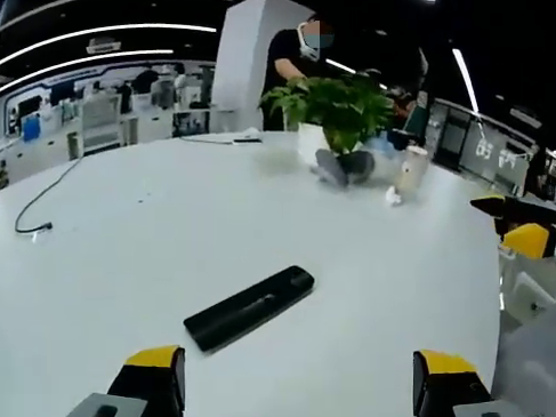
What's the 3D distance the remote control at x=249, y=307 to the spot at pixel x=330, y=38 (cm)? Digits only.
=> 173
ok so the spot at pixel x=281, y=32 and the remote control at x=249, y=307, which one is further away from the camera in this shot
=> spot at pixel x=281, y=32
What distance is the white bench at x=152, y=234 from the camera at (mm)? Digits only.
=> 335
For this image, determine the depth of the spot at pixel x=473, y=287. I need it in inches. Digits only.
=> 11
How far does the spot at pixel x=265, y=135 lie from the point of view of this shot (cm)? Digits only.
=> 116
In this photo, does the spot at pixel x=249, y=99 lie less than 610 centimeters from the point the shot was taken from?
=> Yes
